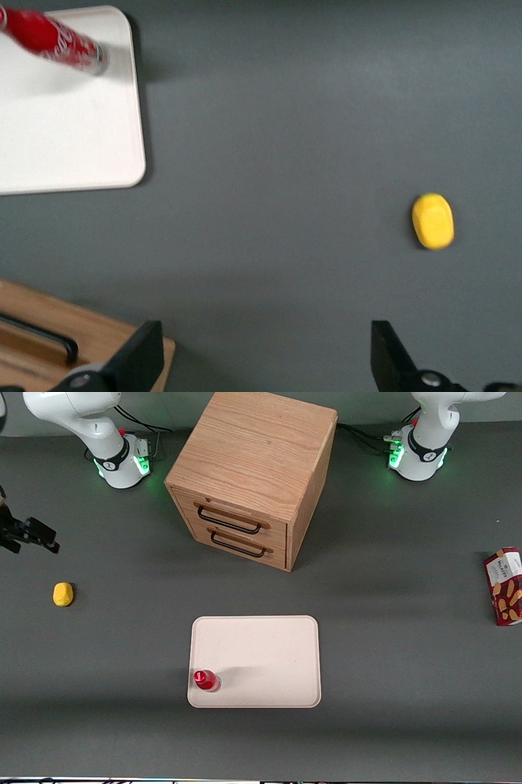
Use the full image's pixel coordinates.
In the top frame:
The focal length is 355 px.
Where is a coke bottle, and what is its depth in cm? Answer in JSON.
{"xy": [51, 37], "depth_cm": 42.3}
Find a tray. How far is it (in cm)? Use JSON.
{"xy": [61, 123], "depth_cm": 55.3}
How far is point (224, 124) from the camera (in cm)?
54.0
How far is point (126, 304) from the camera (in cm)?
60.3
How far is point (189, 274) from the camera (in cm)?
58.4
